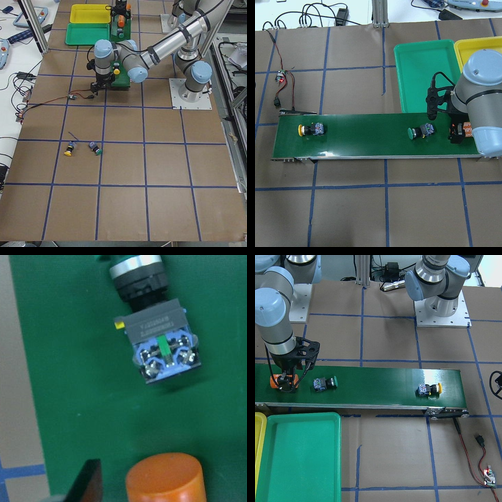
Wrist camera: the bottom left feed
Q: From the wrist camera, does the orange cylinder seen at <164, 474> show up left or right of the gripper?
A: Left, I think.
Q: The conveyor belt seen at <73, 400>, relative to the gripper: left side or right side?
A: Left!
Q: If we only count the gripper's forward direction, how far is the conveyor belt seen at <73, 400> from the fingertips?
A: 0.5 in more.
